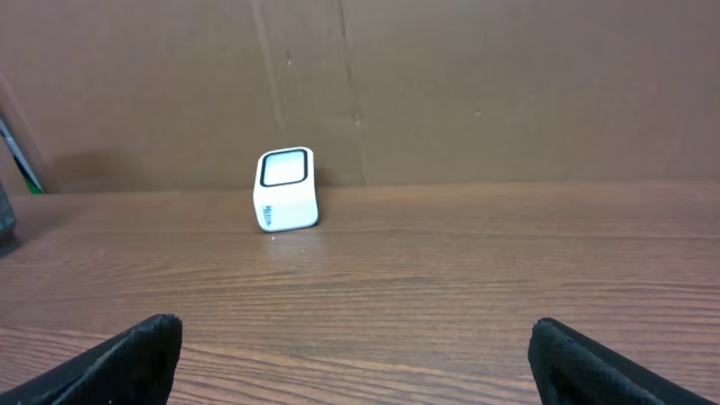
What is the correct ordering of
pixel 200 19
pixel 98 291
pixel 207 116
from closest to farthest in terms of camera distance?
pixel 98 291
pixel 200 19
pixel 207 116

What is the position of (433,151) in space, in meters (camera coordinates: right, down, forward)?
(0.126, -0.081, 0.598)

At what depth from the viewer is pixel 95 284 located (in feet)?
1.552

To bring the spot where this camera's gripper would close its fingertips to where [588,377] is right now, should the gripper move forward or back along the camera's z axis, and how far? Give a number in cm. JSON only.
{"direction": "back", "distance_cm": 2.3}

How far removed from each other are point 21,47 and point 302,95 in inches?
23.28

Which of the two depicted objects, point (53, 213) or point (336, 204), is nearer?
point (336, 204)

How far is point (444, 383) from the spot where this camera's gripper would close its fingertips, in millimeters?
225

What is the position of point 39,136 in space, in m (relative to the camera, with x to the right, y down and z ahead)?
(-0.713, -0.145, 0.813)

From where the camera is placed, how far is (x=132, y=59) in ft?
2.174

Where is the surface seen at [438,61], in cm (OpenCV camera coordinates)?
(12.0, -20.5, 53.5)

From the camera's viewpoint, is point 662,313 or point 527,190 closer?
point 662,313

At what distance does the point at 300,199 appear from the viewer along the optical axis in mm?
519

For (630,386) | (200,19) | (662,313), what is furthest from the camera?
(200,19)

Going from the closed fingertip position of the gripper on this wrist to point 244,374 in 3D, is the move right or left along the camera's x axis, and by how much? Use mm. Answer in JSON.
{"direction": "left", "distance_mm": 97}

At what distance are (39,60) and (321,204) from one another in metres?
0.646

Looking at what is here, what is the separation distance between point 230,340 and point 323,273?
0.125 metres

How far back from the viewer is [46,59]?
712 mm

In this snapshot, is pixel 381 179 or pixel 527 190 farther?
pixel 381 179

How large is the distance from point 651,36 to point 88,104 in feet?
3.156

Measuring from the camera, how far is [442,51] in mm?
527

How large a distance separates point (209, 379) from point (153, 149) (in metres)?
0.582

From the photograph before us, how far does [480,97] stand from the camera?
21.35 inches

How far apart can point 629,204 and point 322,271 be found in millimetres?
415

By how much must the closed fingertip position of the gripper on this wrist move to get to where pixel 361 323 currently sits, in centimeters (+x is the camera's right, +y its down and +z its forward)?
(0.5, 8.3, 25.6)

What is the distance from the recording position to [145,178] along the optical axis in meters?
0.786

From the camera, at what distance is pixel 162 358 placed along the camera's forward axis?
0.087 metres

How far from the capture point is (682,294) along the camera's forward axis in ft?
1.082
